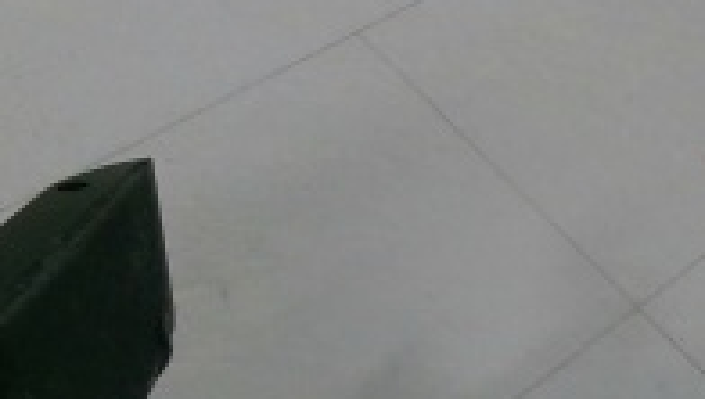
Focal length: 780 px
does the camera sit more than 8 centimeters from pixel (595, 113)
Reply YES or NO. YES
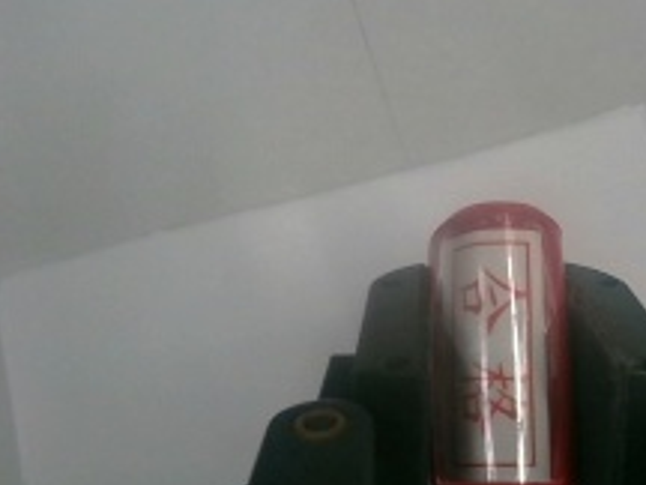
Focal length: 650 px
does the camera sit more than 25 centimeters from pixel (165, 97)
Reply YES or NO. NO
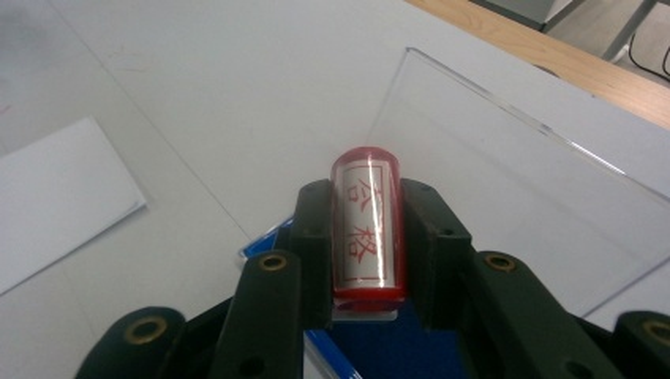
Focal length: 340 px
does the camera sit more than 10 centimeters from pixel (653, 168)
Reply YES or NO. YES
